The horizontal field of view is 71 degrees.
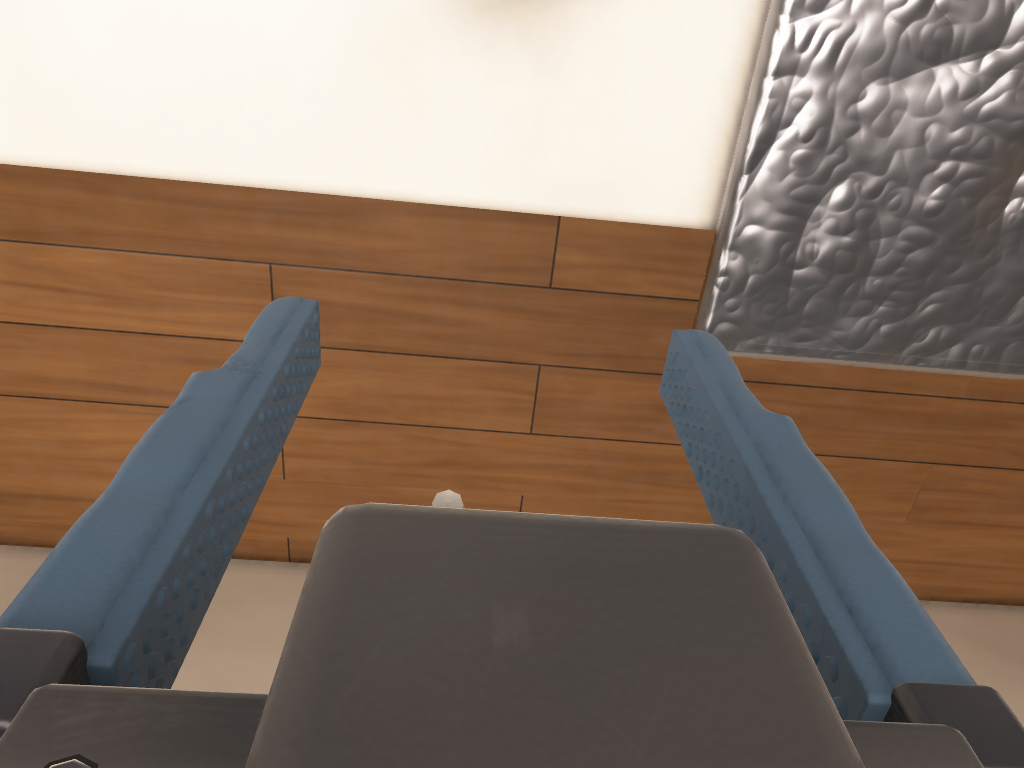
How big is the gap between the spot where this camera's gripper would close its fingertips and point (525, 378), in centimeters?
107.0

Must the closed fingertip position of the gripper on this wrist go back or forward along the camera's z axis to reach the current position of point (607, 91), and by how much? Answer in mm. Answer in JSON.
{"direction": "forward", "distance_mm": 147}

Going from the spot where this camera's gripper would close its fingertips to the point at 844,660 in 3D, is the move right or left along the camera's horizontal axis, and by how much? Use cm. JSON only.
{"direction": "right", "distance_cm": 4.3}

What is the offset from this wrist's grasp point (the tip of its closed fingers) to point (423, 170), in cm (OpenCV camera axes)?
(-3.7, -9.0, 16.2)

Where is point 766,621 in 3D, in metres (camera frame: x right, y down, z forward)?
(0.015, 0.014, 0.044)

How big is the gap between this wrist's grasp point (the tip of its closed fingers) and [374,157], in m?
0.194

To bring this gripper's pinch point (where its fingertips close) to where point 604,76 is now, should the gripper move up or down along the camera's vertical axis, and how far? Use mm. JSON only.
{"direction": "up", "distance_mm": 125}

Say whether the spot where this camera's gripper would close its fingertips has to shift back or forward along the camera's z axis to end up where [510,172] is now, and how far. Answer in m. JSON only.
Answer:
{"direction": "forward", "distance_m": 0.164}

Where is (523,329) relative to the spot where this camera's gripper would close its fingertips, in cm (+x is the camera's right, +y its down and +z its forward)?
(2.3, -8.2, 102.5)

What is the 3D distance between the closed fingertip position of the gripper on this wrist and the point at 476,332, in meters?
1.030

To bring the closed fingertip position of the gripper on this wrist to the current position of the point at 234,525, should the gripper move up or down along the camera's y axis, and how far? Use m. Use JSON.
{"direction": "down", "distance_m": 0.031}

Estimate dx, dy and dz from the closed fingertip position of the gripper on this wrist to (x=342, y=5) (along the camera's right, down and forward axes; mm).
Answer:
(-66, -148, 129)

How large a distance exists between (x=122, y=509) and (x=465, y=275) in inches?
42.10

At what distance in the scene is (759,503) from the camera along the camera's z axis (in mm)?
112

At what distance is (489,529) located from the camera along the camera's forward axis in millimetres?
49

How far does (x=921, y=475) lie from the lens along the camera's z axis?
135.6cm

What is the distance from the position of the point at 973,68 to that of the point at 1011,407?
1.222 meters

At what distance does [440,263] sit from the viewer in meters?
1.135

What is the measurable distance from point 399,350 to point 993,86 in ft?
3.239

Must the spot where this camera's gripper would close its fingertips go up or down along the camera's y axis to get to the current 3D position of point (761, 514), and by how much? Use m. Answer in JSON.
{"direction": "down", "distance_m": 0.029}
